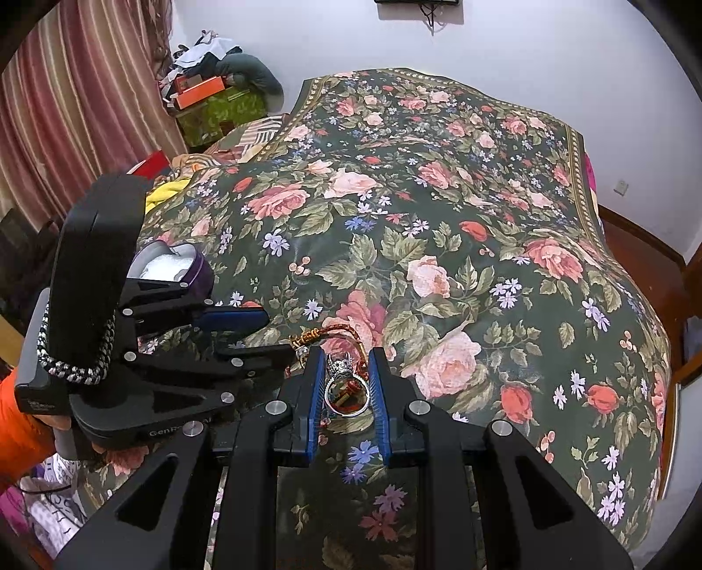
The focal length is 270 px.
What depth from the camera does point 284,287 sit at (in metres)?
0.21

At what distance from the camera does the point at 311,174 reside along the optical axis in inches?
10.99

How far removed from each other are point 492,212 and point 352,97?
47.7cm

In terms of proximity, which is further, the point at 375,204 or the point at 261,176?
the point at 261,176

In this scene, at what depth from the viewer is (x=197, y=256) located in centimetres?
21.7

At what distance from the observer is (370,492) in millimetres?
92

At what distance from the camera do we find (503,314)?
5.28 inches

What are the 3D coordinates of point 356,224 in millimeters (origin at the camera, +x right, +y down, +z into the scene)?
(12, -54, 219)

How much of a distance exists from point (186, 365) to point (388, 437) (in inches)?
4.18

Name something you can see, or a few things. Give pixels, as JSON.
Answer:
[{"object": "silver ring", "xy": [346, 387]}]

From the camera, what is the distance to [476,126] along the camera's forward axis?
1.510 ft

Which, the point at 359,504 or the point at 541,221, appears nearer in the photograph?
the point at 359,504

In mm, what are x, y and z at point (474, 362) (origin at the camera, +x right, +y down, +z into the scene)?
(68, 37, 123)

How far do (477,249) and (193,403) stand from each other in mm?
212

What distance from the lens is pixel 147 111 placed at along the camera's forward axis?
1127 millimetres

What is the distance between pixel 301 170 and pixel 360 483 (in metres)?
0.30

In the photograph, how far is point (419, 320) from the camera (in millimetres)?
167

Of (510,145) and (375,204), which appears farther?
(510,145)
